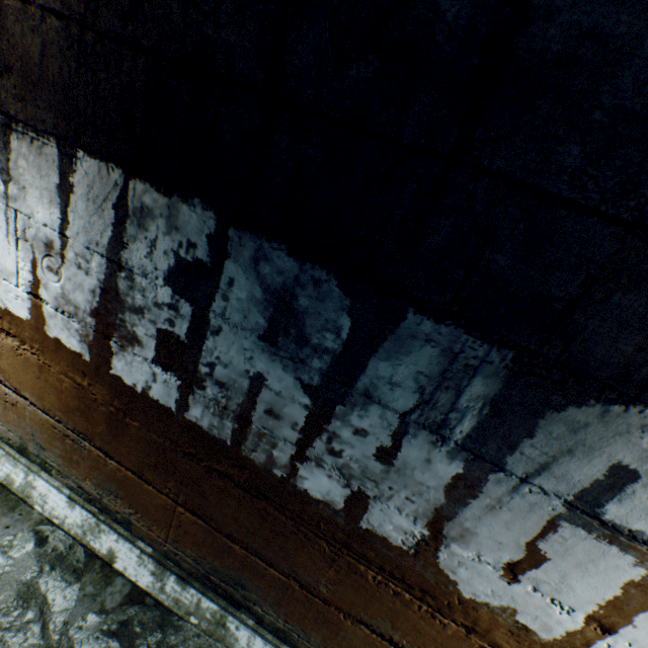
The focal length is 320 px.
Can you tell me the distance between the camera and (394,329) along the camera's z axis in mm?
916

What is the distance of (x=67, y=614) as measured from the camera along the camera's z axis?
1.49m

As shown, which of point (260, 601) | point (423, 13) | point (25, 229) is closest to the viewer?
point (423, 13)

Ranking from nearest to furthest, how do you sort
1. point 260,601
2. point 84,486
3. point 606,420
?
point 606,420 < point 260,601 < point 84,486

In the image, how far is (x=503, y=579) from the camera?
1.04 m

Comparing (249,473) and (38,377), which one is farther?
(38,377)

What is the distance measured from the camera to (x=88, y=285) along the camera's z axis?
49.8 inches

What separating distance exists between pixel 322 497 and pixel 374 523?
201mm

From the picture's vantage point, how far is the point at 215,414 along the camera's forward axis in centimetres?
125

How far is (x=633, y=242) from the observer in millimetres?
677

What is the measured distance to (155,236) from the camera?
109 cm

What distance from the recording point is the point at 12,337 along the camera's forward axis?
1.54 meters

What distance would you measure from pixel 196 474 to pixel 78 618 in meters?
0.93

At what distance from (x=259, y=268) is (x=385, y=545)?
106 centimetres

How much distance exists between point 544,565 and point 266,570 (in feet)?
3.55

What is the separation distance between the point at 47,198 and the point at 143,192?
47 centimetres

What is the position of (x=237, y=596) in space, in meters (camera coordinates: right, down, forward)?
(-0.42, 1.31, 1.56)

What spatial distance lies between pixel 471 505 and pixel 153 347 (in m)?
1.23

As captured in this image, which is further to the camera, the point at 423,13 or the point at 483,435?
the point at 483,435

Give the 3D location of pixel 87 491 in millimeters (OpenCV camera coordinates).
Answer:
(-1263, 895, 1730)

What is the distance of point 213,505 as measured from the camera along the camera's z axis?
1.42 metres

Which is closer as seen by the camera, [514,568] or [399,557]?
[514,568]

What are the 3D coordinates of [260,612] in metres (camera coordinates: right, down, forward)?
(-0.30, 1.36, 1.54)
